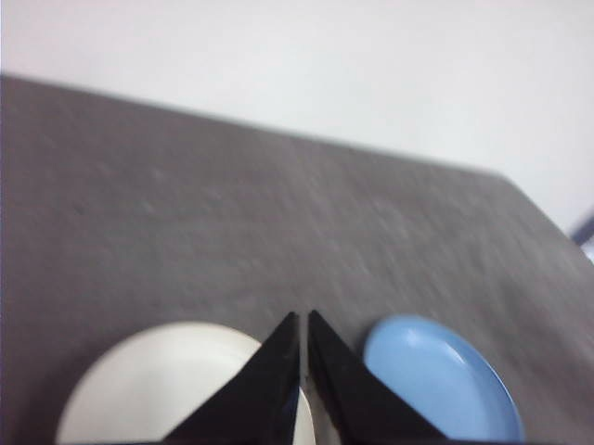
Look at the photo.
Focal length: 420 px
> Nearer to the end effector: the blue plate at pixel (419, 359) or the white plate at pixel (147, 384)?
The white plate, it's closer.
